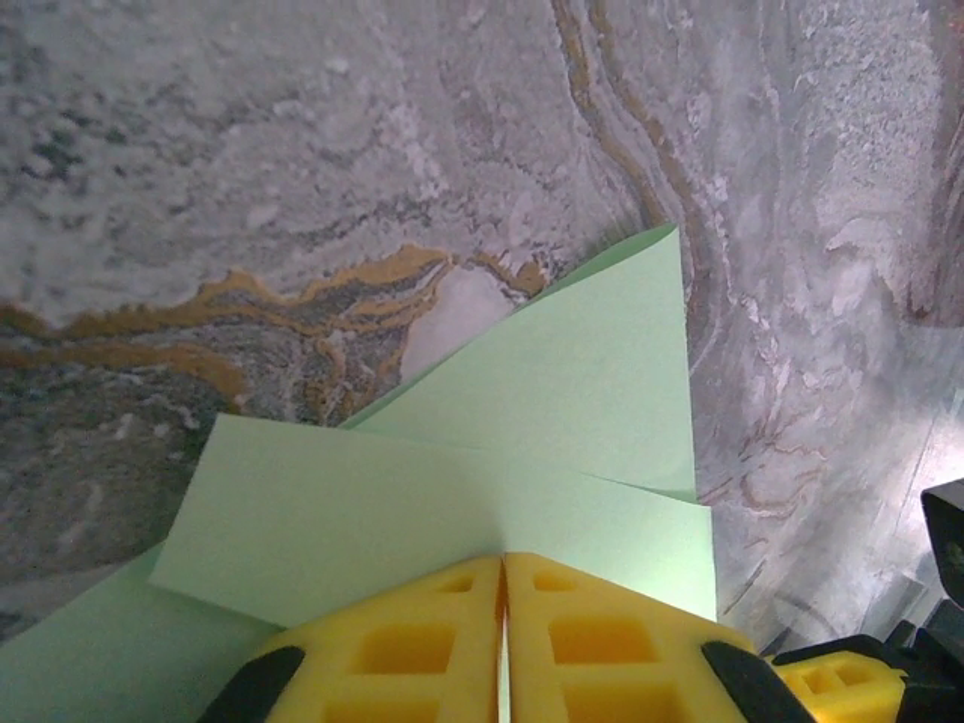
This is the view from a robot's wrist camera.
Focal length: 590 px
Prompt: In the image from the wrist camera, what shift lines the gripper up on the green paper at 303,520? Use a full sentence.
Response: The sideways and vertical offset from the gripper's axis to the green paper at 303,520 is 2.1 centimetres left and 2.8 centimetres up.

